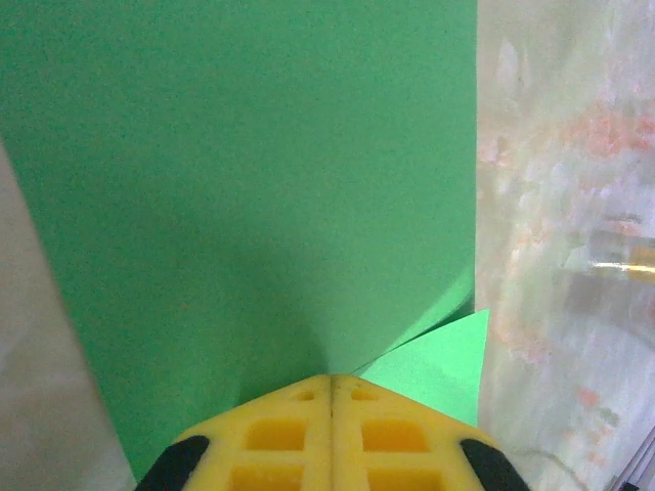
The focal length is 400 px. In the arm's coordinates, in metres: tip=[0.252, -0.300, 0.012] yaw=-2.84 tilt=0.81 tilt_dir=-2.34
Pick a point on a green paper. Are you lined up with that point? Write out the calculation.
Green paper: at (247, 171)
Going straight down, the gripper lands at: (331, 370)
Error right in the image ≈ -0.022 m
Error up in the image ≈ 0.046 m
Image right, in the arm's axes = (cos(yaw), sin(yaw)) = (cos(-2.84), sin(-2.84)) = (-0.955, -0.297)
Image up, in the arm's axes = (-sin(yaw), cos(yaw)) = (0.297, -0.955)
Move = error right × image right + error up × image up = -0.022 × (-0.955, -0.297) + 0.046 × (0.297, -0.955) = (0.035, -0.037) m
Target = tip + move = (0.252, -0.300) + (0.035, -0.037) = (0.287, -0.337) m
Distance to move = √(0.035² + (-0.037)²) = 0.051 m
Lined up (within 0.02 m)? 0.051 ≥ 0.02, so no
